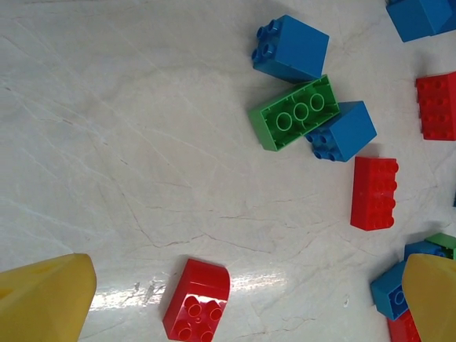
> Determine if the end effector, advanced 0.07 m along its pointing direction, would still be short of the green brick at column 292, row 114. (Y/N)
Y
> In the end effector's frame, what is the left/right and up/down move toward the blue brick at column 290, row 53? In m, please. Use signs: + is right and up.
(0.029, 0.043)
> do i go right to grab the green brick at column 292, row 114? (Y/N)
Y
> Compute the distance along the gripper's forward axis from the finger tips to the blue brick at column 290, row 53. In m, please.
0.144
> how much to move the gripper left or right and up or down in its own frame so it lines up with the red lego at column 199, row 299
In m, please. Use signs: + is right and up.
(-0.032, -0.103)
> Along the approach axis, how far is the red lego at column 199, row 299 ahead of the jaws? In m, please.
0.073
